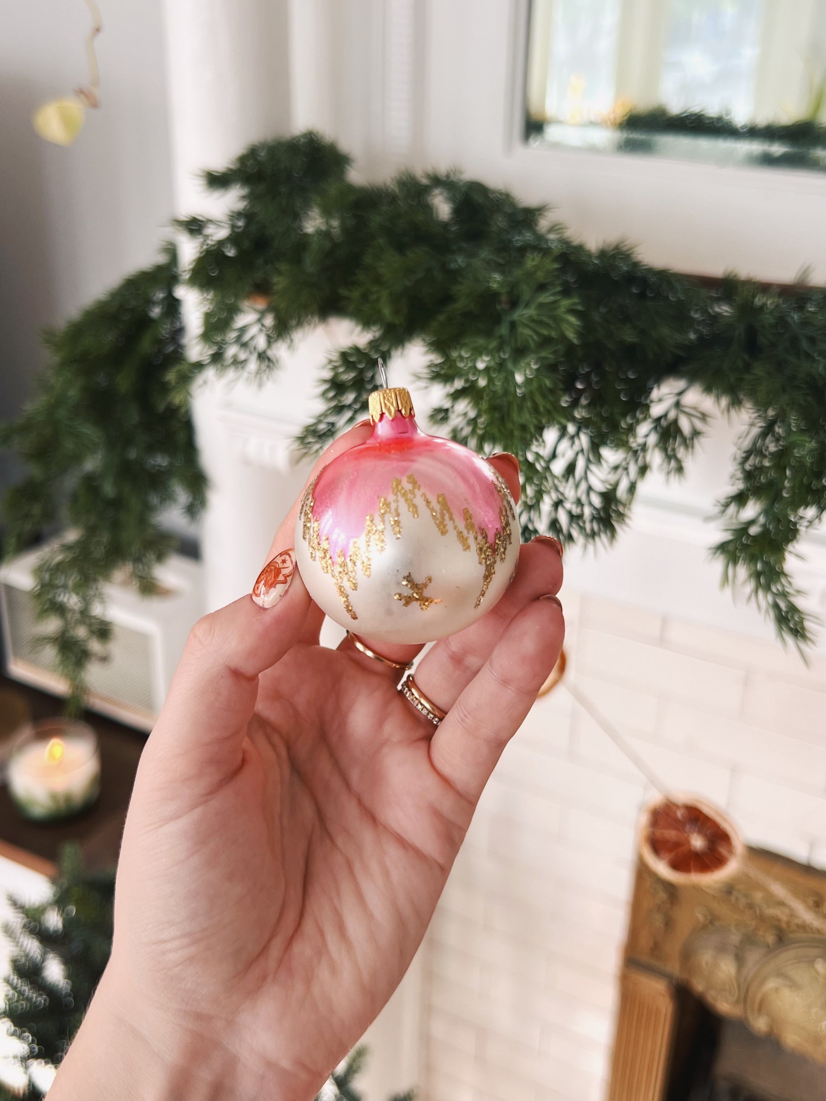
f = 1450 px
Between the spot at (632, 25) and the dried orange slice located at (687, 840), the greater distance from the camera belongs to the dried orange slice located at (687, 840).
Between the glass candle jar located at (54, 769) and the spot at (614, 446), the greater distance from the camera belongs to the glass candle jar located at (54, 769).
Between the spot at (212, 648) and the spot at (675, 715), the greater distance from the camera belongs to the spot at (675, 715).
A string stretched from the dried orange slice located at (687, 840) to the glass candle jar located at (54, 769) would measure 47 cm.
The vector from the spot at (614, 446) to the spot at (212, 648) has a length of 22 cm.
The real-world distance between the spot at (675, 715) and the spot at (632, 25) is approximately 44 cm.
